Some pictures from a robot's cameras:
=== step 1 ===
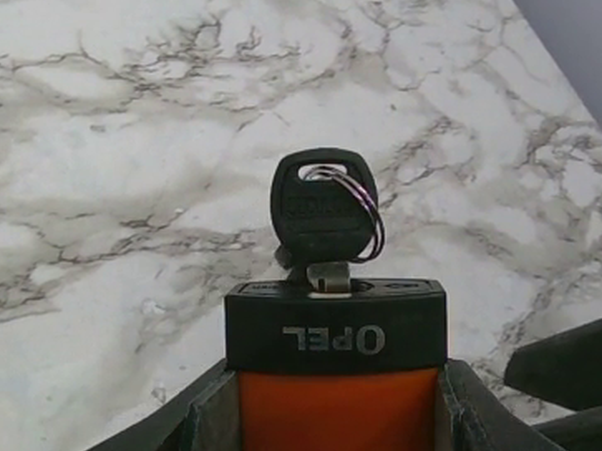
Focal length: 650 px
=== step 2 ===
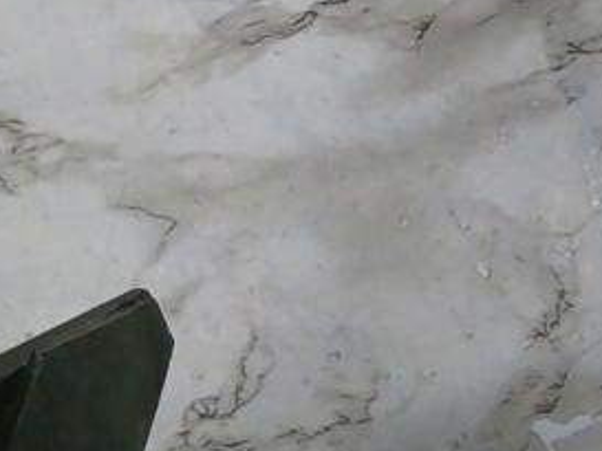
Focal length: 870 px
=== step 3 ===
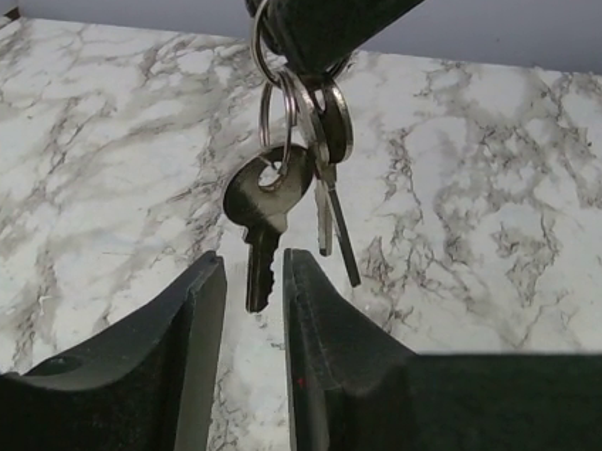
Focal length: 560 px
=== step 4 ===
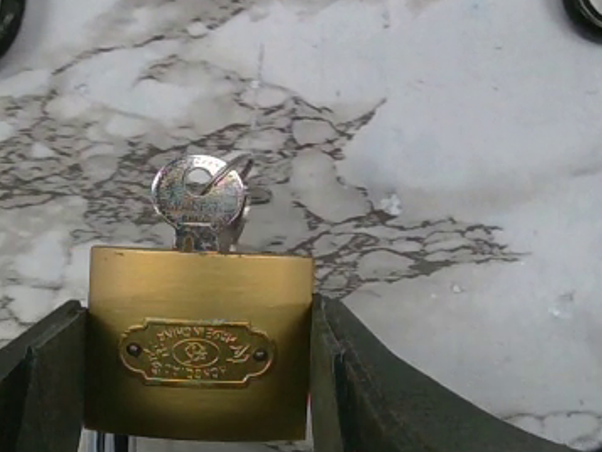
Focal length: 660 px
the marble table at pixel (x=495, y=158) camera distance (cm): 19.6
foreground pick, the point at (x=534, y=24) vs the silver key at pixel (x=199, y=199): silver key at pixel (x=199, y=199)
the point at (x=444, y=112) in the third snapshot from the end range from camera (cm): 22.6
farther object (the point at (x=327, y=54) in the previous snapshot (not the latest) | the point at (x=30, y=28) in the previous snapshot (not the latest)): point at (x=30, y=28) in the previous snapshot (not the latest)
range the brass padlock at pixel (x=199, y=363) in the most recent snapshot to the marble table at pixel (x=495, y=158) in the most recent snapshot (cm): 10.8
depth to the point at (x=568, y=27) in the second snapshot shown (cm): 22.7
